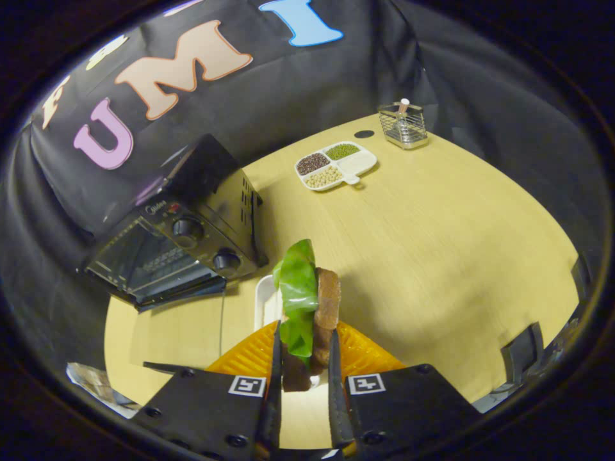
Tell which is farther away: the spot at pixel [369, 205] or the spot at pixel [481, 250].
spot at pixel [369, 205]
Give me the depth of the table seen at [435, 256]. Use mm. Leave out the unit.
222
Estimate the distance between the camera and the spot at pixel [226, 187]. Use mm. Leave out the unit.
297
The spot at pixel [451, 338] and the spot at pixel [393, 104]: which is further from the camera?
spot at pixel [393, 104]
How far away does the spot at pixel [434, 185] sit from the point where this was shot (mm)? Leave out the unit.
288
